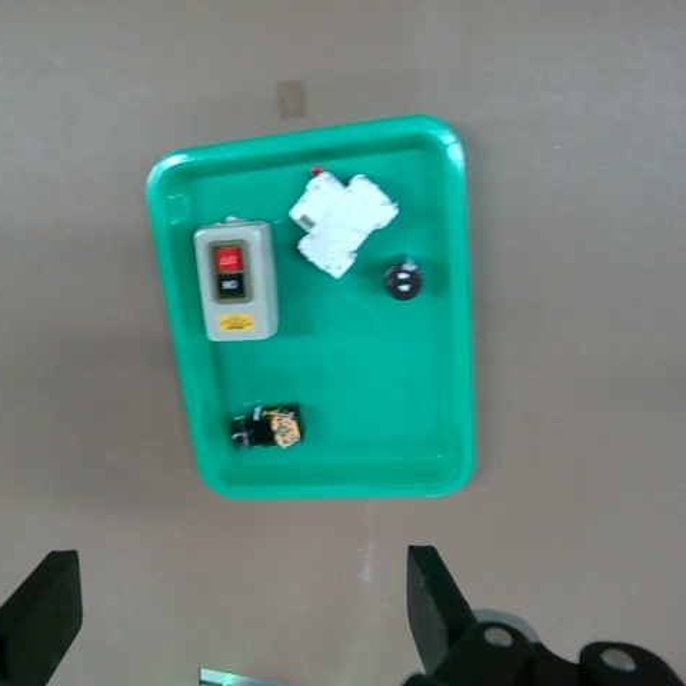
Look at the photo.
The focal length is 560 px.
<question>Which of the two, the green tray at (373, 365) or the switch box at (235, 256), is wider in reality?</question>
<answer>The green tray</answer>
<question>which way should the switch box at (235, 256) move sideways to be horizontally centered in the image? one word please.</question>
<answer>Right</answer>
<question>When the switch box at (235, 256) is moved to the green tray at (373, 365), does it go right or left in the photo?</question>
<answer>Right</answer>
<question>Is the green tray at (373, 365) located up or down from the switch box at (235, 256), as seen in the picture?</question>
<answer>Down</answer>
